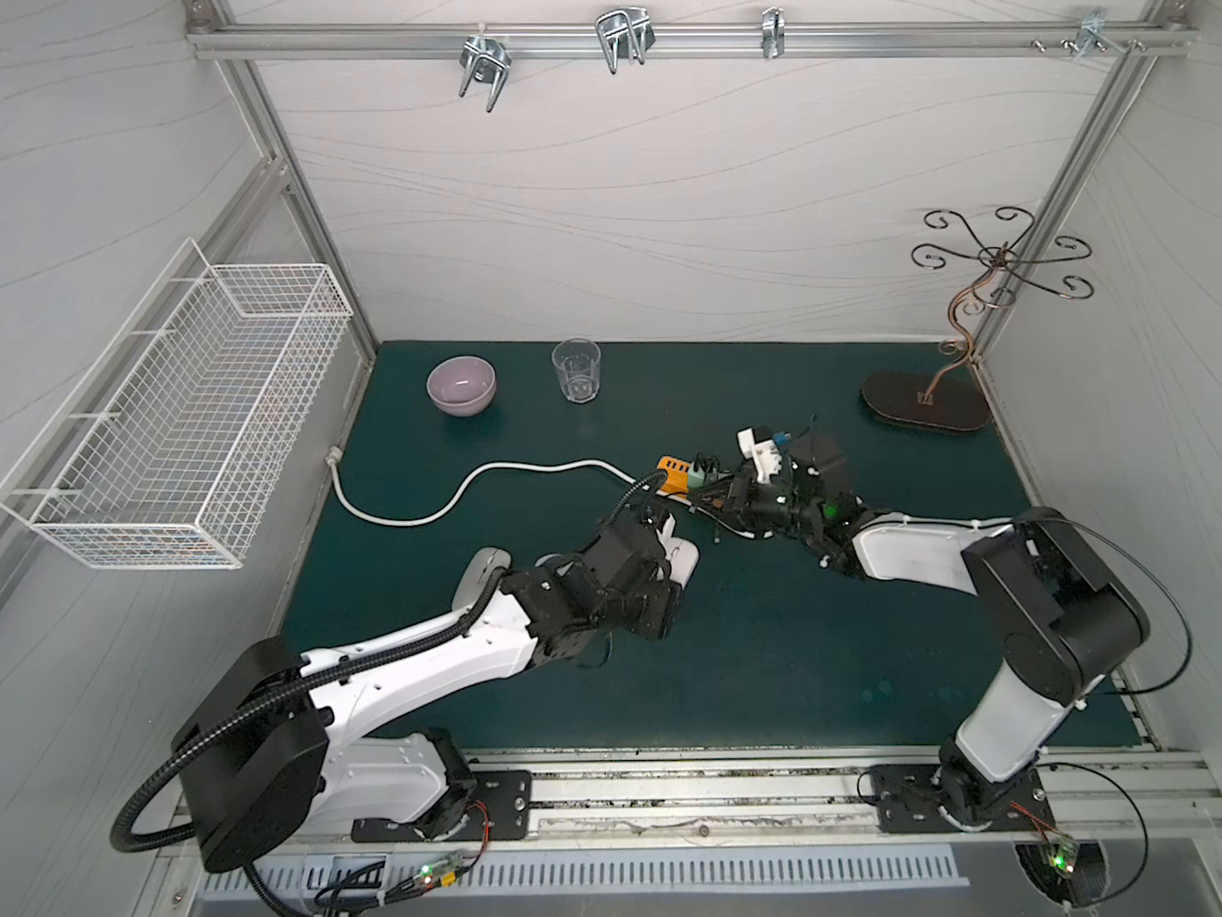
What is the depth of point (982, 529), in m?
0.559
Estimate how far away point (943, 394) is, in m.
1.118
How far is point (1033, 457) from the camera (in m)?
1.133
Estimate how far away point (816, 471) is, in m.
0.727
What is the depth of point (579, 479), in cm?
104.8
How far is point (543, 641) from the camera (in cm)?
55.7
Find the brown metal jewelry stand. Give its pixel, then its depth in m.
(956, 395), 1.118 m
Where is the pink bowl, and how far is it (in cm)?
(463, 387), 113.0 cm
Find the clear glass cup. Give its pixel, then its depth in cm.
(578, 360), 116.0 cm
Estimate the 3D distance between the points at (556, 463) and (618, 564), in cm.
46.6
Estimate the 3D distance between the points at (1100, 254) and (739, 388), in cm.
57.4
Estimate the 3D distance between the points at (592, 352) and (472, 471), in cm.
28.5
